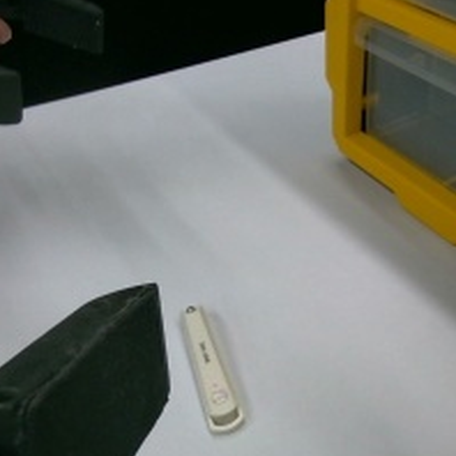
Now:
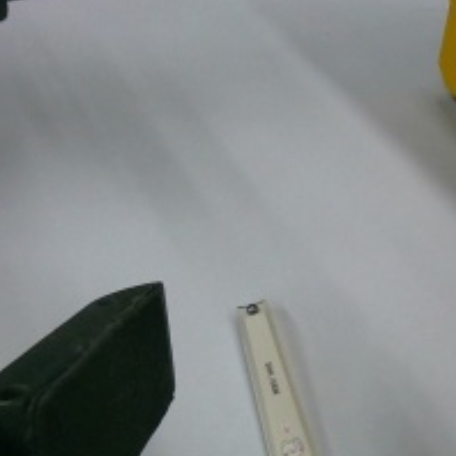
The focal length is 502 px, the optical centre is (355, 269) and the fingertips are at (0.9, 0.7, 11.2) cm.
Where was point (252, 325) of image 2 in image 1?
[190, 320]
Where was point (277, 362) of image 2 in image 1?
[208, 342]
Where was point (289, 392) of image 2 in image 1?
[217, 361]
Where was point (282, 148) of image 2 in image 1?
[215, 203]
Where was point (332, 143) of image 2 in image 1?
[254, 198]
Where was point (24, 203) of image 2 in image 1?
[17, 255]
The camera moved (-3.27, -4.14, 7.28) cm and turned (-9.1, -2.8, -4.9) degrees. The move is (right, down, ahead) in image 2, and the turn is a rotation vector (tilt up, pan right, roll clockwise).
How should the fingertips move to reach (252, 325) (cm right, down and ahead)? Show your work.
Match in image 1: (190, 320)
Lens distortion: small
Corrected for the turn = (190, 320) rotated by (9.1, 2.8, 4.9) degrees = (217, 227)
Shift in y = 227 - 325 = -98 px
Pixels from centre = 227 - 269 = -42 px
Depth = (focal length * move down - pixels from centre * move ahead) / shift = (502 * (-4.14) - (-42) * 7.28) / (-98) = (-2078.28 - (-305.76)) / (-98) = -1772.52 / (-98) = 18.1 cm
Right of the camera = (x - centre x) * depth / focal length = (252 - 355) * 18.1 / 502 = -3.7 cm
Down from the camera = (y - centre y) * depth / focal length = (325 - 269) * 18.1 / 502 = 2.0 cm
Offset = (right, down, depth) - fingertips = (-3.7, 2.0, 18.1) - (0.9, 0.7, 11.2) = (-4.6, 1.3, 6.9) cm
Is that point where the fingertips would close? no
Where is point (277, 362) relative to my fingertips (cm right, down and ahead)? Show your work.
Match in image 1: (208, 342)
Lens distortion: small
Corrected for the turn = (208, 342) rotated by (9.1, 2.8, 4.9) degrees = (233, 250)
Shift in y = 250 - 362 = -112 px
Pixels from centre = 250 - 269 = -19 px
Depth = (focal length * move down - pixels from centre * move ahead) / shift = (502 * (-4.14) - (-19) * 7.28) / (-112) = (-2078.28 - (-138.32)) / (-112) = -1939.96 / (-112) = 17.3 cm
Right of the camera = (x - centre x) * depth / focal length = (277 - 355) * 17.3 / 502 = -2.7 cm
Down from the camera = (y - centre y) * depth / focal length = (362 - 269) * 17.3 / 502 = 3.2 cm
Offset = (right, down, depth) - fingertips = (-2.7, 3.2, 17.3) - (0.9, 0.7, 11.2) = (-3.6, 2.5, 6.1) cm
Is that point where the fingertips would close? no
